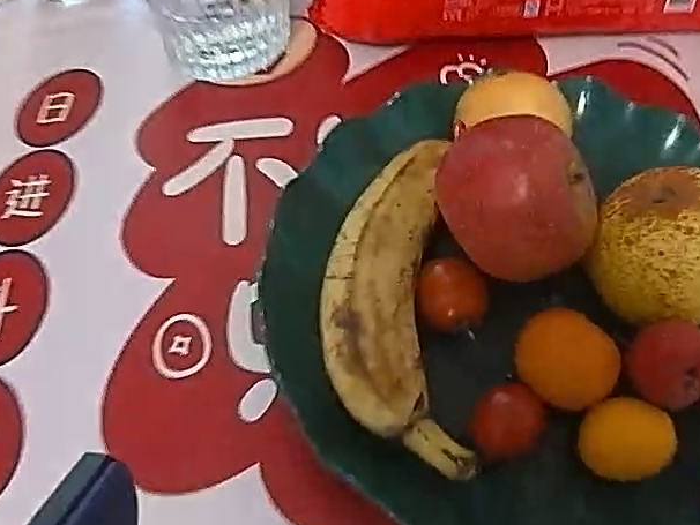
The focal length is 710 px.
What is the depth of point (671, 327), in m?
0.243
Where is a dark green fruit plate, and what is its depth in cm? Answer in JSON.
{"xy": [537, 511], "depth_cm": 23.3}
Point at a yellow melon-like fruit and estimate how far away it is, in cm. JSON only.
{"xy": [672, 246], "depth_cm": 24.6}
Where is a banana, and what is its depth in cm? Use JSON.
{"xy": [364, 308], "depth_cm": 24.9}
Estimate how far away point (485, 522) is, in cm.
22.6
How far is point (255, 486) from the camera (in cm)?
24.9
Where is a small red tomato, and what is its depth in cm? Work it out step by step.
Location: (512, 418)
Endpoints: (478, 451), (535, 394)
Span in pixels = sqrt((535 - 478)^2 + (451 - 394)^2) = 81 px
True span ≈ 2.8 cm
Depth = focal length * true span / span in pixels = 710 * 2.8 / 81 = 24.5 cm
